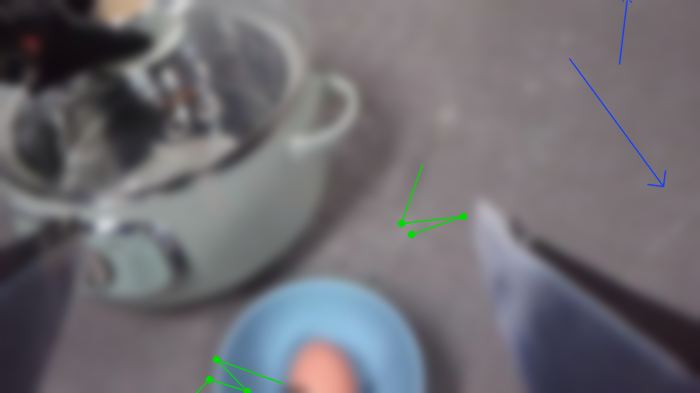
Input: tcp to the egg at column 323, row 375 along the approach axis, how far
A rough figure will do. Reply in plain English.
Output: 18 centimeters.
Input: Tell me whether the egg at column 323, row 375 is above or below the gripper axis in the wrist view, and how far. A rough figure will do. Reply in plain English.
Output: Just 21 centimeters down.
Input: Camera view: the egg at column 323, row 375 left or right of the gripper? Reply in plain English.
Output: Hmm, right.
